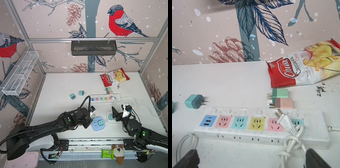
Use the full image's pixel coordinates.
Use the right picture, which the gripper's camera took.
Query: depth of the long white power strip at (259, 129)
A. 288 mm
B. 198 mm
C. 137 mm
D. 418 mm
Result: A
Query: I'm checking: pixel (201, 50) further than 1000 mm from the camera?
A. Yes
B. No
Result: B
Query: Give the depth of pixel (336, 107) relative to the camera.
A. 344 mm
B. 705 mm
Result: A
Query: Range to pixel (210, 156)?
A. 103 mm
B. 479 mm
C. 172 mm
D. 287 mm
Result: D
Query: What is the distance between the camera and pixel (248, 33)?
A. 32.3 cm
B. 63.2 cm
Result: B
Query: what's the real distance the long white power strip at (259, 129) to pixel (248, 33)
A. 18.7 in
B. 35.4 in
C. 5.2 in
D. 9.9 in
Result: A
